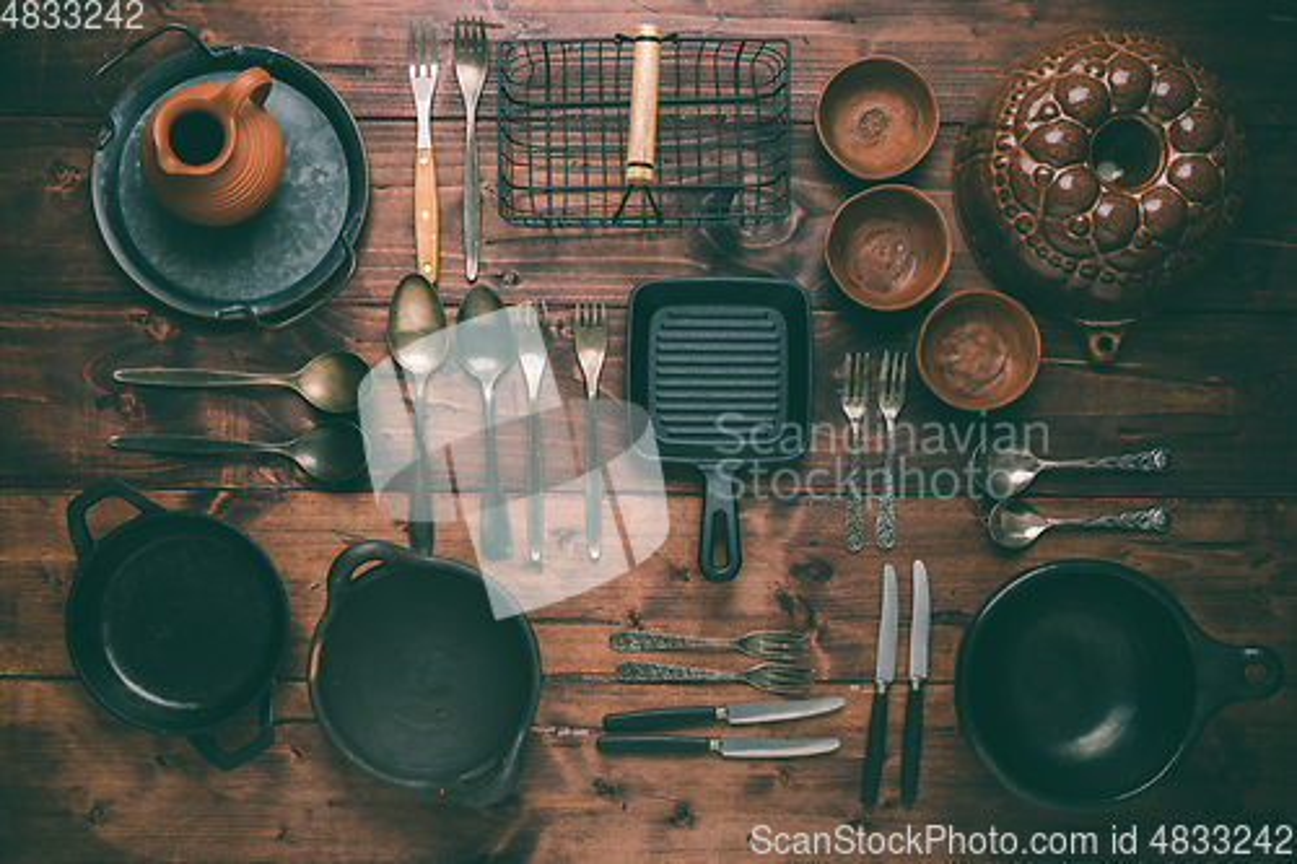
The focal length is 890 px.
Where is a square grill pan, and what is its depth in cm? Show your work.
Pixel: (722, 385)
Edge pixels: (717, 278), (727, 579)
Span in the image = sqrt((727 - 717)^2 + (579 - 278)^2) = 301 px
True span: about 22.3 cm
Depth = focal length * true span / span in the image = 890 * 22.3 / 301 = 65.9 cm
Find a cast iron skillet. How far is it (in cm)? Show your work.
Pixel: (1093, 683)
Edge pixels: (955, 694), (1282, 670)
Span in the image = sqrt((1282 - 955)^2 + (694 - 670)^2) = 328 px
True span: about 23.4 cm
Depth = focal length * true span / span in the image = 890 * 23.4 / 328 = 63.5 cm
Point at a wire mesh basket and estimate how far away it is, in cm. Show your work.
Pixel: (688, 133)
Edge pixels: (499, 136), (789, 133)
Span in the image = sqrt((789 - 499)^2 + (136 - 133)^2) = 290 px
True span: about 21.4 cm
Depth = focal length * true span / span in the image = 890 * 21.4 / 290 = 65.7 cm
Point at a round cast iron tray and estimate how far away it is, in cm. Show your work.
Pixel: (268, 240)
Edge pixels: (92, 81), (346, 281)
Span in the image = sqrt((346 - 92)^2 + (281 - 81)^2) = 323 px
True span: about 23.3 cm
Depth = focal length * true span / span in the image = 890 * 23.3 / 323 = 64.2 cm
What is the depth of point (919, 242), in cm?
65.9
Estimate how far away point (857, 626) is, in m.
0.647
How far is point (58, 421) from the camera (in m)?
0.650
